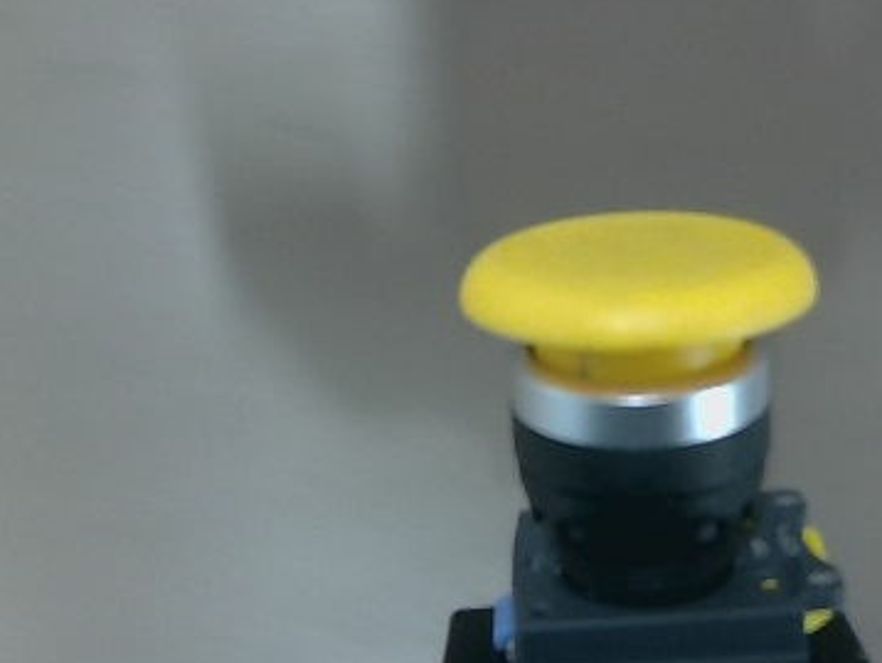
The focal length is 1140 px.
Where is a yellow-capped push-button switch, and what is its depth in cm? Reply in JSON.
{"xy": [634, 299], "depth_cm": 13.4}
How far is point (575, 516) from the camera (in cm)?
14.0
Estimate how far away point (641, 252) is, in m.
0.15
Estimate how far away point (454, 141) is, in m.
0.23
